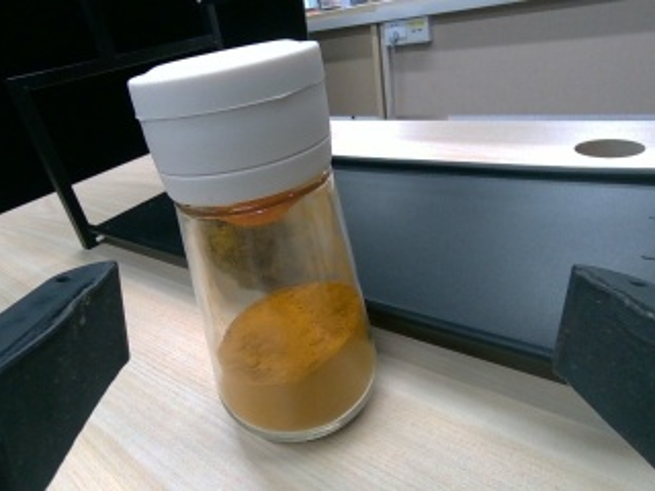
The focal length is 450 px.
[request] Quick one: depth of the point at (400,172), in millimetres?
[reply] 364 millimetres
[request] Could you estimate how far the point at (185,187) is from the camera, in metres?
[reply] 0.12 metres
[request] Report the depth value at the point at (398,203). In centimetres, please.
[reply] 31 centimetres
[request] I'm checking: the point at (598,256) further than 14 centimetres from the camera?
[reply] yes
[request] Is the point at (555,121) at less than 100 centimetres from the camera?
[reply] yes
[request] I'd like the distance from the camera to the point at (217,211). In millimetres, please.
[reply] 124 millimetres
